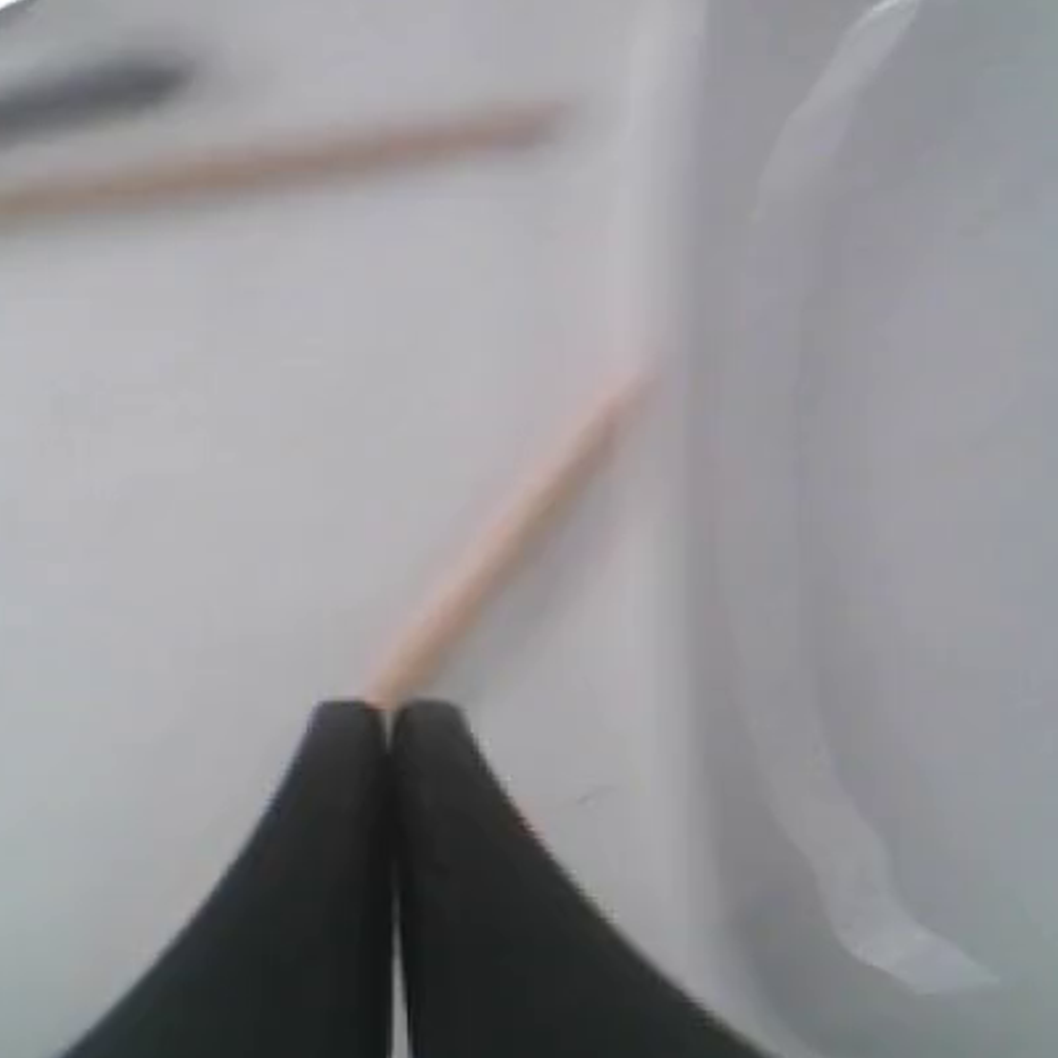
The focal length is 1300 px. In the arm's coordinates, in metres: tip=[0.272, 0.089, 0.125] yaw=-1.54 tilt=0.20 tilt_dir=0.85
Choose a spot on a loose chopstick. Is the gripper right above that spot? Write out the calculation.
Loose chopstick: pixel (511, 540)
Spot straight below the gripper: (452, 554)
Offset right in the picture: about 0.011 m
Offset up in the picture: about 0.003 m
Picture right, in the arm's axes = (cos(yaw), sin(yaw)) = (cos(-1.54), sin(-1.54)) = (0.031, -1.000)
Picture up, in the arm's axes = (-sin(yaw), cos(yaw)) = (1.000, 0.031)
Move = offset right * picture right + offset up * picture up = 0.011 * (0.031, -1.000) + 0.003 * (1.000, 0.031) = (0.003, -0.011) m
New position = tip + move = (0.272, 0.089) + (0.003, -0.011) = (0.275, 0.078) m
Distance to move = sqrt(0.003^2 + (-0.011)^2) = 0.011 m
Lined up (within 0.02 m)? 0.011 < 0.02, so yes
